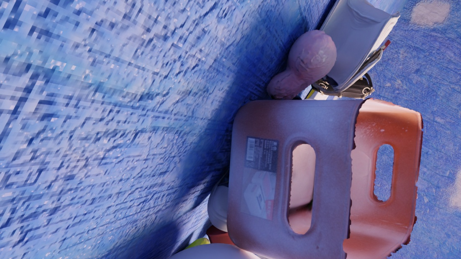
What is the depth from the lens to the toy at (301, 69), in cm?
48.2
